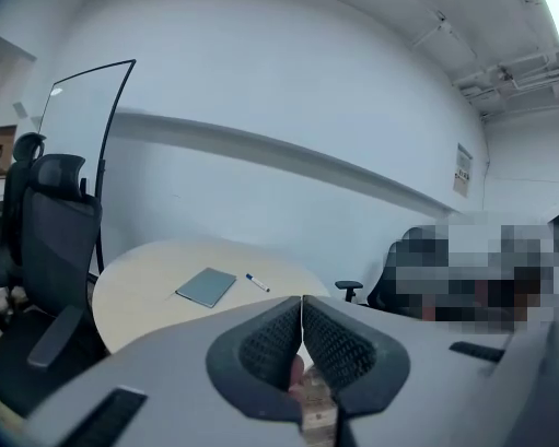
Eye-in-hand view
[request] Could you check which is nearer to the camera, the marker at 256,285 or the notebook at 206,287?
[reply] The notebook
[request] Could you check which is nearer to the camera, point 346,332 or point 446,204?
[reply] Point 346,332
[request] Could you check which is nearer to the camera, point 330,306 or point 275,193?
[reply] Point 330,306
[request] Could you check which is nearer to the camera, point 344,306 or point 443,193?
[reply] Point 344,306
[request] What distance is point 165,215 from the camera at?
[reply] Approximately 116.8 centimetres
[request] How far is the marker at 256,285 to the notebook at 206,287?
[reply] Approximately 22.0 centimetres
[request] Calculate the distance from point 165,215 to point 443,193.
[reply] Approximately 254.4 centimetres
